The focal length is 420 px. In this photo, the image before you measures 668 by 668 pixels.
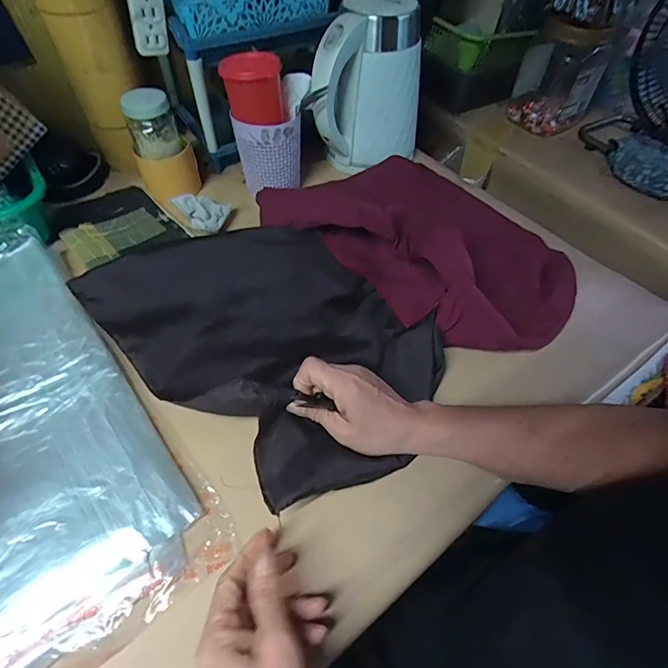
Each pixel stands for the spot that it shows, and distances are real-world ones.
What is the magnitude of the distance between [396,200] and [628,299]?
33.1cm

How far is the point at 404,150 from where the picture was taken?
68.3cm

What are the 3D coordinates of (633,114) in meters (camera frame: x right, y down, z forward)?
(0.563, -0.412, 0.791)

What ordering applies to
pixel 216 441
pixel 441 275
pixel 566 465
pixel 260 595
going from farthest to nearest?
pixel 441 275
pixel 216 441
pixel 566 465
pixel 260 595

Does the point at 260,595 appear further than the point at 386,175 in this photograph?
No

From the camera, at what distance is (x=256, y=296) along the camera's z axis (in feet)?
1.641

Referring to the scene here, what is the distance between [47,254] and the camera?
1.753 ft

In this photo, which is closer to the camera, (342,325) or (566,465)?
(566,465)

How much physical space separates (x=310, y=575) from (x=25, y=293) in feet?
1.469

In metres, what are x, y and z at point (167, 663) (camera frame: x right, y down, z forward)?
(-0.120, 0.237, 0.303)

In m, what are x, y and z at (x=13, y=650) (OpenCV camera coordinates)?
(-0.223, 0.220, 0.293)

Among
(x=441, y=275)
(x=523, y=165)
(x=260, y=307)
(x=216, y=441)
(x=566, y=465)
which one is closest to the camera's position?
(x=566, y=465)

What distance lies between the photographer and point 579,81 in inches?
29.67

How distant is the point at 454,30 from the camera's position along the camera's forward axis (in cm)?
78.0

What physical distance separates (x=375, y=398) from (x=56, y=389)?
32.1 cm

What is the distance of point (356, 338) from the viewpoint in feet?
1.526

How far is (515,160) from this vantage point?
775 millimetres

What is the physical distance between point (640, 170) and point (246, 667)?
2.855ft

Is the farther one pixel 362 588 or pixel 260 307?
pixel 260 307

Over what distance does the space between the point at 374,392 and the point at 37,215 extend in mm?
493

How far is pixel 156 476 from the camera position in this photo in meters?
0.375

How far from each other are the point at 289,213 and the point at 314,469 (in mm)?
338

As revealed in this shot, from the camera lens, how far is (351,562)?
0.355 metres
